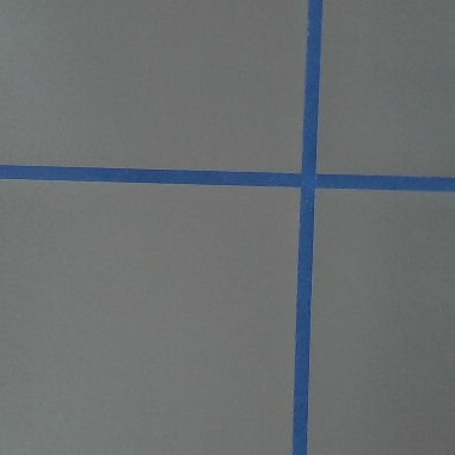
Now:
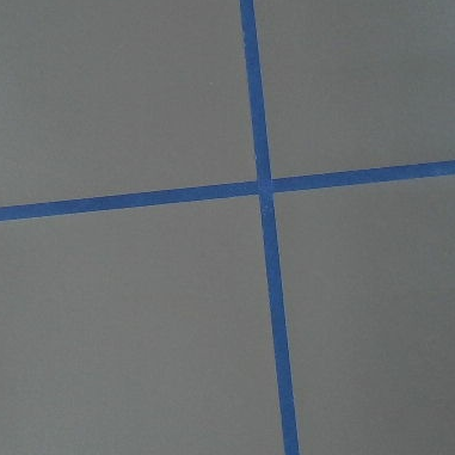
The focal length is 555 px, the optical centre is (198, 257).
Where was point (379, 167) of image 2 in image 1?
[427, 176]
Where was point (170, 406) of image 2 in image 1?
[182, 389]
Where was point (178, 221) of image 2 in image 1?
[215, 204]
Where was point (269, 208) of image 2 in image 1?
[309, 202]
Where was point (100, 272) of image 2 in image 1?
[130, 245]
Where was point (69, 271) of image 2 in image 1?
[99, 240]
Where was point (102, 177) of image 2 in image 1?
[144, 149]
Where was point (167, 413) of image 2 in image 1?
[179, 395]
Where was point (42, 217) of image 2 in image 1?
[78, 182]
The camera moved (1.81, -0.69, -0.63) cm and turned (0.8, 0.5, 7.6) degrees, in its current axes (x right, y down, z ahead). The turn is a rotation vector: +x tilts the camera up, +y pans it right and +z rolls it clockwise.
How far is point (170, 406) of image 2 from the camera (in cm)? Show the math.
Match in image 1: (182, 389)
Lens distortion: small
Without the rotation = (182, 389) rotated by (-0.8, -0.5, -7.6) degrees = (195, 398)
Shift in x = 195 - 170 = 25 px
Pixels from centre = 195 - 198 = -3 px
Depth = (focal length * move right - pixels from centre * move ahead) / shift = (555 * 1.81 - (-3) * (-0.63)) / 25 = (1004.55 - 1.89) / 25 = 1002.66 / 25 = 40.1 cm
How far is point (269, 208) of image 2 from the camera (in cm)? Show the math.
Match in image 1: (309, 202)
Lens distortion: small
Without the rotation = (309, 202) rotated by (-0.8, -0.5, -7.6) degrees = (296, 196)
Shift in x = 296 - 269 = 27 px
Pixels from centre = 296 - 198 = 98 px
Depth = (focal length * move right - pixels from centre * move ahead) / shift = (555 * 1.81 - 98 * (-0.63)) / 27 = (1004.55 - (-61.74)) / 27 = 1066.29 / 27 = 39.5 cm
